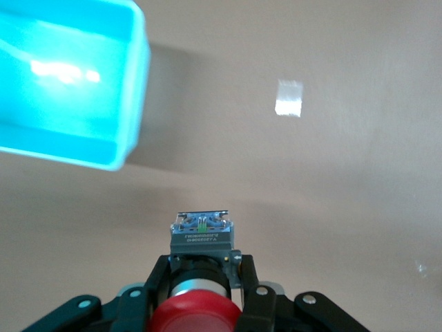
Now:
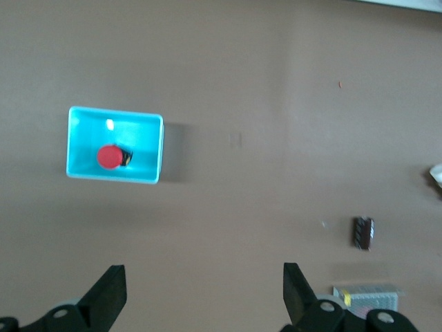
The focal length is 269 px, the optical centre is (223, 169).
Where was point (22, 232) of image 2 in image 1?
out of view
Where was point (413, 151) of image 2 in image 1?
out of view
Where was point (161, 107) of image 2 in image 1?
[147, 7]
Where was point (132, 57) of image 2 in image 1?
out of view
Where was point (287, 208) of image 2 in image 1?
[364, 235]
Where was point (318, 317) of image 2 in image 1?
on the gripper
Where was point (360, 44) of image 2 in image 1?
out of view
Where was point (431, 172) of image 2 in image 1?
out of view
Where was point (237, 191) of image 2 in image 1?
[280, 197]
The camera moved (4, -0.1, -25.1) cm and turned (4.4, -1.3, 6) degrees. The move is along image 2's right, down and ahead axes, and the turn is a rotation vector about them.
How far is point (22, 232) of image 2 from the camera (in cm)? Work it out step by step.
Same point in image 1: out of view, so can't triangulate
Estimated depth ≈ 48.9 cm
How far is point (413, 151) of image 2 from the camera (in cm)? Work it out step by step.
Same point in image 1: out of view, so can't triangulate
Estimated depth ≈ 54.0 cm
